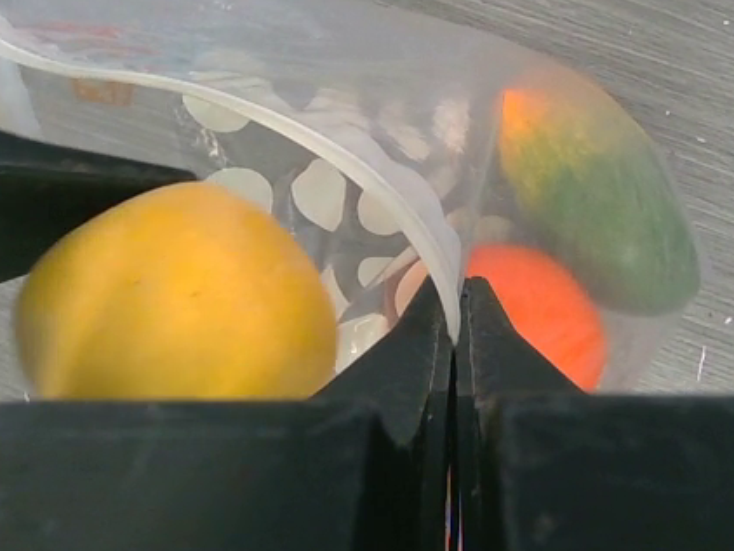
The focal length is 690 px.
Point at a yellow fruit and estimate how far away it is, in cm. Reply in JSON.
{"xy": [180, 296], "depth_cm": 12.8}
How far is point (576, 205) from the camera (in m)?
0.325
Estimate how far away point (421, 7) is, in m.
0.358
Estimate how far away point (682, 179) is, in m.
0.343
